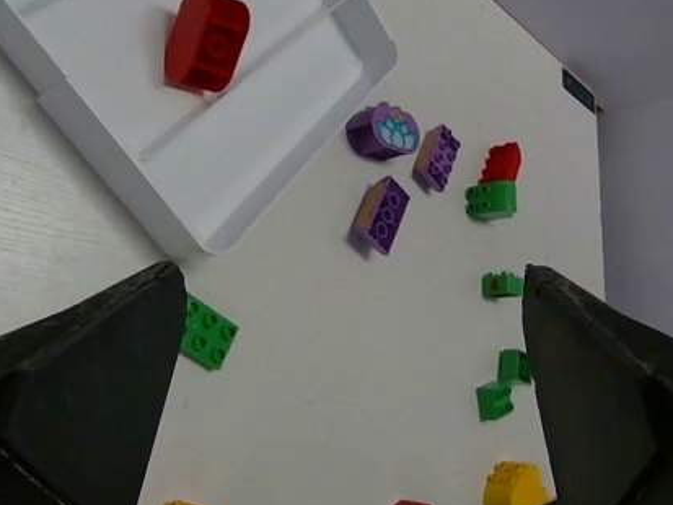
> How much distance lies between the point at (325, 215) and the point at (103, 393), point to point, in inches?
16.3
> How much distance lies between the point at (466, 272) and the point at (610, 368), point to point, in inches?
22.4
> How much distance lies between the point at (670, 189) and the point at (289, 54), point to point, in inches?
26.3
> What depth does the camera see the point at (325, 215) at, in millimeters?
518
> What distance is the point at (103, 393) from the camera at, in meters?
0.109
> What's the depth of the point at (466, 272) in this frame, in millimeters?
652
